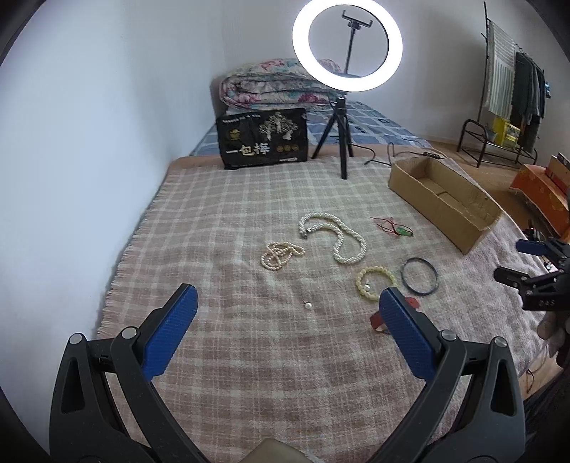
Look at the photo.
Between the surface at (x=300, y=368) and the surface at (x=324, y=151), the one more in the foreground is the surface at (x=300, y=368).
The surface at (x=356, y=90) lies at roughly 424 mm from the camera.
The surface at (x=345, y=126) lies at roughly 481 mm from the camera.
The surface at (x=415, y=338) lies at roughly 66 mm from the camera.
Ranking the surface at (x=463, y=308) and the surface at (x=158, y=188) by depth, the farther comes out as the surface at (x=158, y=188).
